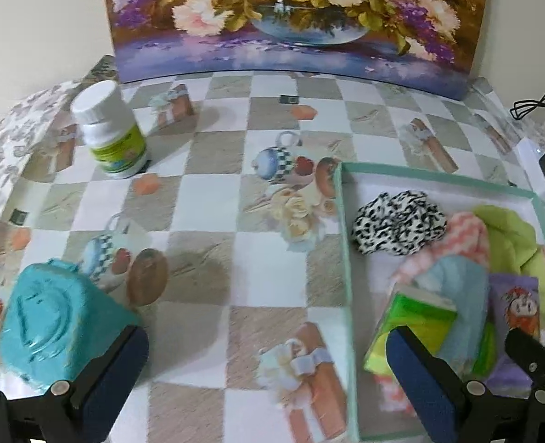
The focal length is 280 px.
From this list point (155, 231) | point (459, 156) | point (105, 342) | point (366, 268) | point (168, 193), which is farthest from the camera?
point (459, 156)

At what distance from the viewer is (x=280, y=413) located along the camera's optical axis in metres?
0.17

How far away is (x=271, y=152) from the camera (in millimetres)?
298

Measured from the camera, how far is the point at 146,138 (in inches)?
12.43

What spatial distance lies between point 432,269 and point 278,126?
0.749 ft

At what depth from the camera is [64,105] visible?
329 millimetres

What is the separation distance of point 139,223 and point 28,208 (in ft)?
0.57

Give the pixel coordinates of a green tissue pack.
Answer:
(413,323)

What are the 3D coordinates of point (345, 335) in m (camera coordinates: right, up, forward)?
(0.058, -0.088, 0.204)

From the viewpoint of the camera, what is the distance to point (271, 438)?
16.1 centimetres

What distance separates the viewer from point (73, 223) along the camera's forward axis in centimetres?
25.3

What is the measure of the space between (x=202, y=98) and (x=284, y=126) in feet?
0.42

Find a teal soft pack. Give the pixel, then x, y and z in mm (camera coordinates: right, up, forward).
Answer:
[52, 318], at (-127, -52, 118)

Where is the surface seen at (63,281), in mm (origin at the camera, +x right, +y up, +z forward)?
(-126, -33, 133)

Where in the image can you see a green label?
(118, 152)

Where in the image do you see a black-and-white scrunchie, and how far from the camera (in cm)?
(397, 221), 21.3 cm

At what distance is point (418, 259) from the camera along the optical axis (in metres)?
0.21

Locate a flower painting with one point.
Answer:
(294, 1)

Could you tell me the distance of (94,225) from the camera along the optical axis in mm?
252

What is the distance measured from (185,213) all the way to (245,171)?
0.243 feet

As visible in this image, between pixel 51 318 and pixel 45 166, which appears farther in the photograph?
pixel 45 166

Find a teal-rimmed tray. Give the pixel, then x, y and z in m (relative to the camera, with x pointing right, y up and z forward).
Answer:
[346, 253], at (0.056, -0.023, 0.205)
